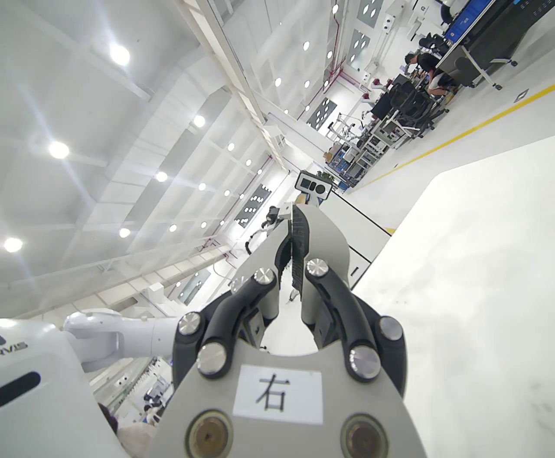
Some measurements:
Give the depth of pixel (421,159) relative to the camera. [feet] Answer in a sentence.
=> Pixel (421,159) sits 10.5 feet from the camera.
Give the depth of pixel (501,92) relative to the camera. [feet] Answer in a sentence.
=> Pixel (501,92) sits 6.8 feet from the camera.
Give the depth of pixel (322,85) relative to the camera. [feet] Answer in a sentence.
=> Pixel (322,85) sits 20.1 feet from the camera.
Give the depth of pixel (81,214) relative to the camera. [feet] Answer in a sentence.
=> Pixel (81,214) sits 9.4 feet from the camera.
